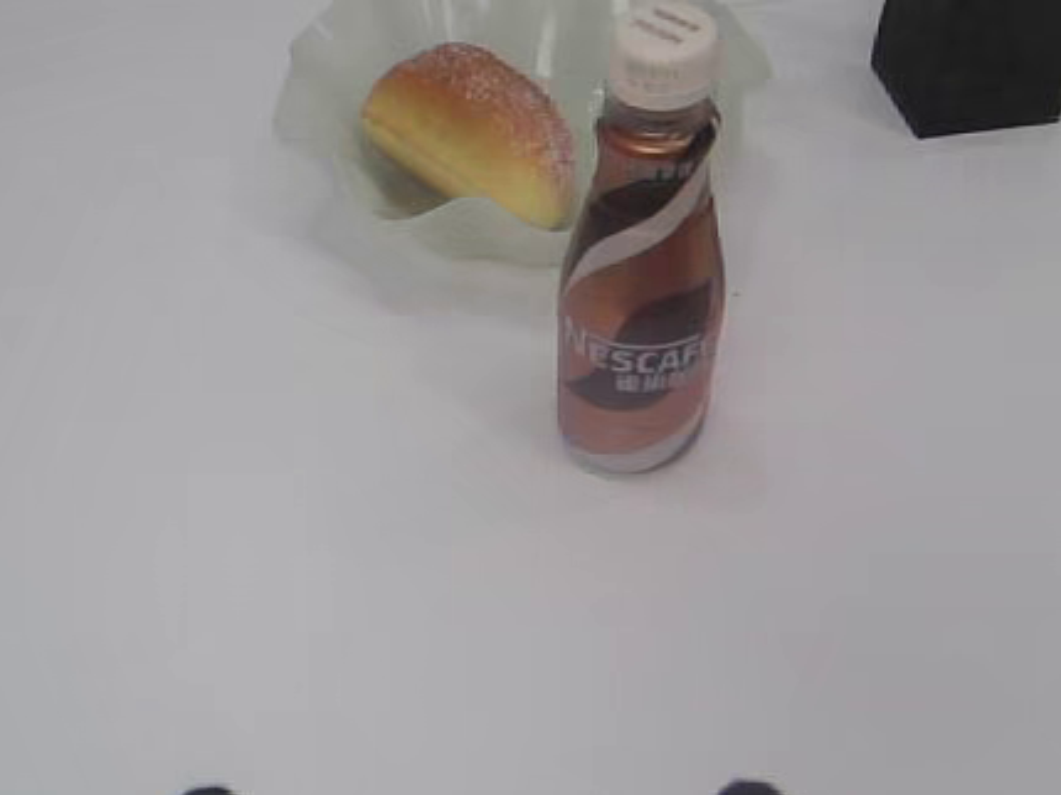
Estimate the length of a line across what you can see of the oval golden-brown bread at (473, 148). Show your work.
True size: about 5.8 cm
Edge pixels: (444, 192), (522, 78)
Size in pixels = sqrt((522 - 444)^2 + (192 - 78)^2) = 138 px
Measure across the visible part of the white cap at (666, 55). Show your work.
True size: about 2.9 cm
Edge pixels: (614, 52), (715, 59)
Size in pixels = sqrt((715 - 614)^2 + (59 - 52)^2) = 101 px
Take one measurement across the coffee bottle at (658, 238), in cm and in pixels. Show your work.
True size: about 4.7 cm
Edge pixels: (576, 234), (719, 241)
Size in pixels = sqrt((719 - 576)^2 + (241 - 234)^2) = 143 px
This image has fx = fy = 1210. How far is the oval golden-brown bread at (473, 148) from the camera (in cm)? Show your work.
Depth = focal length * true size / size in pixels = 1210 * 5.8 / 138 = 50.9 cm
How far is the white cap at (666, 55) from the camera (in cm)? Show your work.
Depth = focal length * true size / size in pixels = 1210 * 2.9 / 101 = 34.7 cm
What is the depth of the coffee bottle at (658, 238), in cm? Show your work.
Depth = focal length * true size / size in pixels = 1210 * 4.7 / 143 = 39.8 cm
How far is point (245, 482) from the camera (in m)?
0.478
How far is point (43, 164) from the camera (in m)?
0.619
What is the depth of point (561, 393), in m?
0.461
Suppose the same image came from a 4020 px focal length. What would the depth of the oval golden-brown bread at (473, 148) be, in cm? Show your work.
Depth = focal length * true size / size in pixels = 4020 * 5.8 / 138 = 169.0 cm
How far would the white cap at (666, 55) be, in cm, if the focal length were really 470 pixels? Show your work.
Depth = focal length * true size / size in pixels = 470 * 2.9 / 101 = 13.5 cm
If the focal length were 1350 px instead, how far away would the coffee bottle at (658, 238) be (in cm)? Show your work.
Depth = focal length * true size / size in pixels = 1350 * 4.7 / 143 = 44.4 cm
